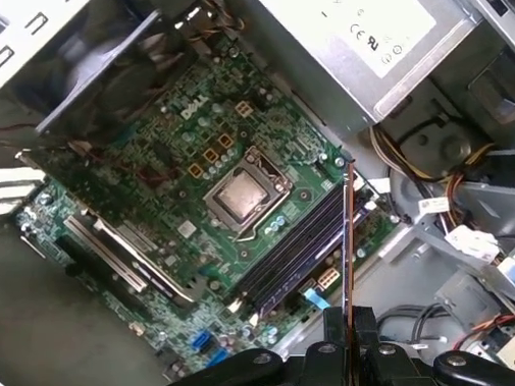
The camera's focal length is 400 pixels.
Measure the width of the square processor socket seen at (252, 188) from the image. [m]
approximately 0.067 m

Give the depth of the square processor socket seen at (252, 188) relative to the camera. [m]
approximately 0.353 m

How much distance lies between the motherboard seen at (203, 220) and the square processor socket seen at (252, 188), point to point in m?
approximately 0.053 m

